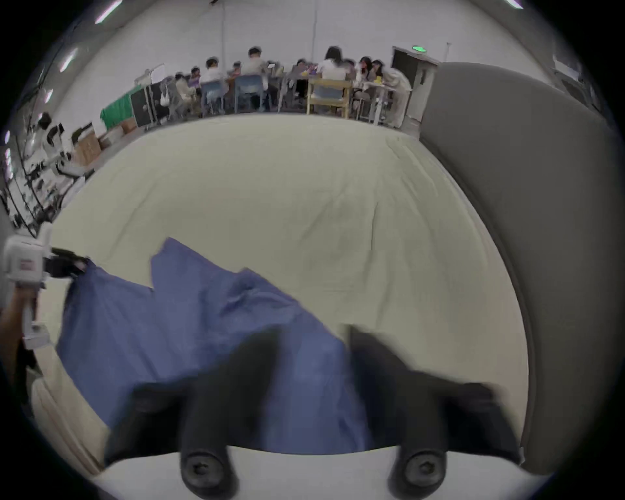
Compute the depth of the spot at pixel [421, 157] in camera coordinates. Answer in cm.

59.1 cm.

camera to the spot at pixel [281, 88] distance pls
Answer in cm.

224.3 cm.

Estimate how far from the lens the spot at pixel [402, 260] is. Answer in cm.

27.8 cm.

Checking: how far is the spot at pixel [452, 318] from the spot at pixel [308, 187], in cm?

36.1 cm.

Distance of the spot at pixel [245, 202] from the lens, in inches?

13.2 in.

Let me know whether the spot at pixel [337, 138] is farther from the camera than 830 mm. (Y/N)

N.

